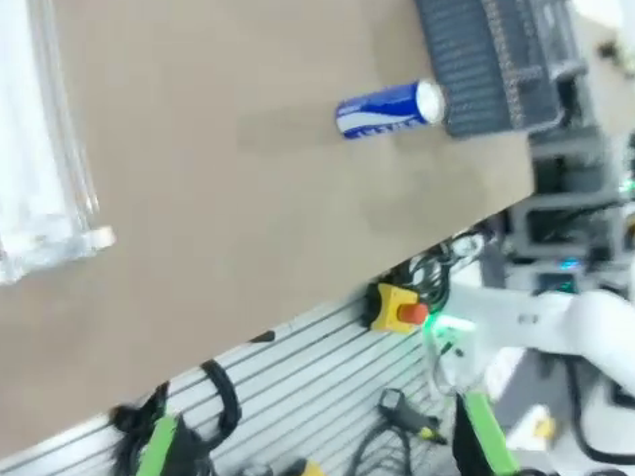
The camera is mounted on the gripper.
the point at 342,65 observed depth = 628 mm
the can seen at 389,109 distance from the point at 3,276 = 439 mm
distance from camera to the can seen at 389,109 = 551 mm
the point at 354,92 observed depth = 643 mm
